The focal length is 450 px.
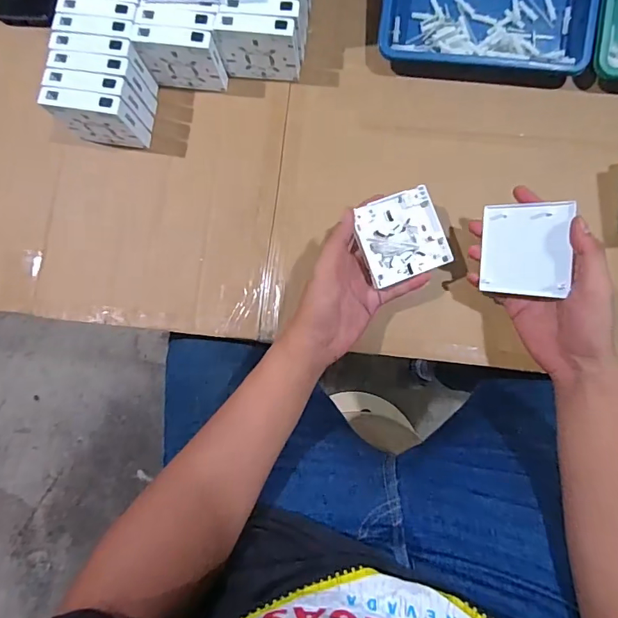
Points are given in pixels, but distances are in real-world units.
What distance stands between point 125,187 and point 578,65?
1.797 feet

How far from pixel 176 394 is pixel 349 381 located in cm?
69.6

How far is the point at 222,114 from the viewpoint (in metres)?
0.530

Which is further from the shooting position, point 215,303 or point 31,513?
point 31,513

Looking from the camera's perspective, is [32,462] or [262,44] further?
[32,462]

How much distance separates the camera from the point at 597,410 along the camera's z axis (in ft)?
1.261

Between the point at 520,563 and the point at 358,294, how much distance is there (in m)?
0.280

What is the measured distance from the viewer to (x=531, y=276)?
0.414 m

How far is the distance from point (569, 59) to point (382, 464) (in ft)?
1.631

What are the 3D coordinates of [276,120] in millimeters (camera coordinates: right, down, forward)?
(-40, -231, 525)

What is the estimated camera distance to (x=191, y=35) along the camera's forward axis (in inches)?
17.67

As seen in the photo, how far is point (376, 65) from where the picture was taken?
52.4 cm

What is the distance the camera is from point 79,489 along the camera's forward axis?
1.266m

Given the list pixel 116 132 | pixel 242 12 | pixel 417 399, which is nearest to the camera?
pixel 242 12

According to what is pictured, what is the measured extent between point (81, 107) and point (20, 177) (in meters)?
0.159

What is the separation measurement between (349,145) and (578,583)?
1.602 ft

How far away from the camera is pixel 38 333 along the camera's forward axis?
49.27 inches

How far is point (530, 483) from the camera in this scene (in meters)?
0.442

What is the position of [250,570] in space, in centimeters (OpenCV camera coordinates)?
(-4.9, 21.9, 40.4)

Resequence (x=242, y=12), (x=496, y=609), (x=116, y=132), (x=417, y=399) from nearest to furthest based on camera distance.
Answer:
(x=496, y=609) < (x=242, y=12) < (x=116, y=132) < (x=417, y=399)

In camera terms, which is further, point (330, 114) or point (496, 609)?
point (330, 114)

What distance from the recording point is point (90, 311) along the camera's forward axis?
0.527 metres

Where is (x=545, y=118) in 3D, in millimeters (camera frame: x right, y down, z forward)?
(280, -225, 501)
